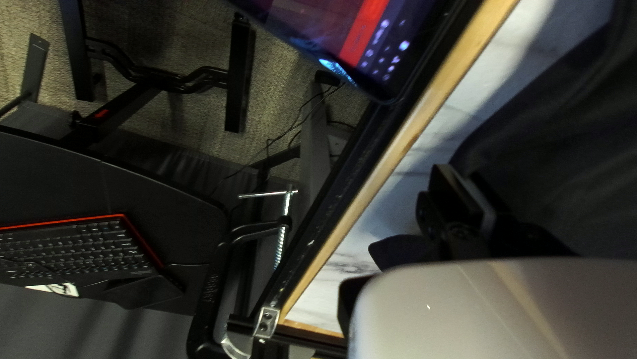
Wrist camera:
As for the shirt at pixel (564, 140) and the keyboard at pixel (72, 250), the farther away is the keyboard.
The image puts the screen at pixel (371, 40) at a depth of 18 cm.
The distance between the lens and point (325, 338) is 40 cm.
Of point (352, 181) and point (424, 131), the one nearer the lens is point (424, 131).
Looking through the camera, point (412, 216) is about 26 cm away.
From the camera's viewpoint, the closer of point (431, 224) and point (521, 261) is point (521, 261).
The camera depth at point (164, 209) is 53 cm.
